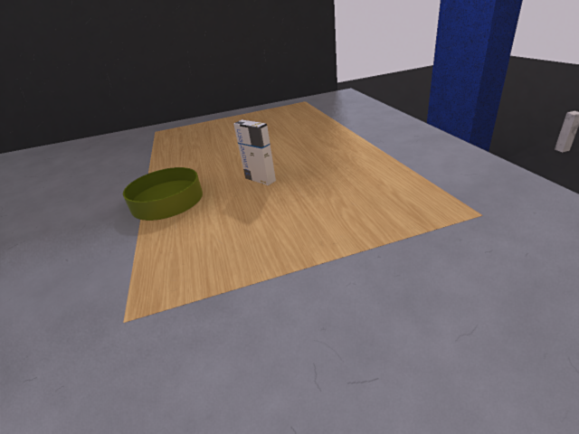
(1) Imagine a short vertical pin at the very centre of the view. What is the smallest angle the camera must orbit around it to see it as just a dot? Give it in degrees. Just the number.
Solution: 57
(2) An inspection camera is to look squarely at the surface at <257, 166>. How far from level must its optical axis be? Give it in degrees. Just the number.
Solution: 0
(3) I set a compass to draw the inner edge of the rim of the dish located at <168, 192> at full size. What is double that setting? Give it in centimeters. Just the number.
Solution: 9
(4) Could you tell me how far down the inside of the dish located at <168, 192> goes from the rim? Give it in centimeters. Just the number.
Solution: 2
